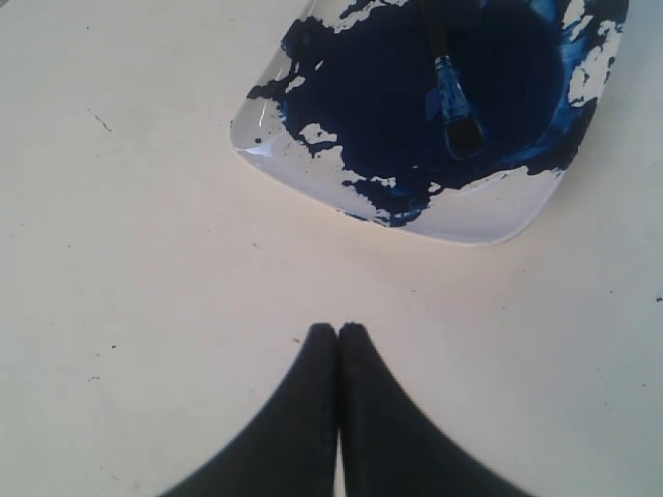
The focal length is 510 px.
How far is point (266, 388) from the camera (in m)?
0.315
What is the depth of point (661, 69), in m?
0.336
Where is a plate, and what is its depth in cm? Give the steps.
Pixel: (342, 121)
Endpoints: (232, 122), (589, 122)
Apparent size = 589 - 232 = 357 px
Real size ~ 24.1 cm
Depth = focal length * real size / apparent size = 510 * 24.1 / 357 = 34.4 cm
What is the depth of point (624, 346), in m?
0.276
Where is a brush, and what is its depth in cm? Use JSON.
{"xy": [463, 137], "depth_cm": 35.0}
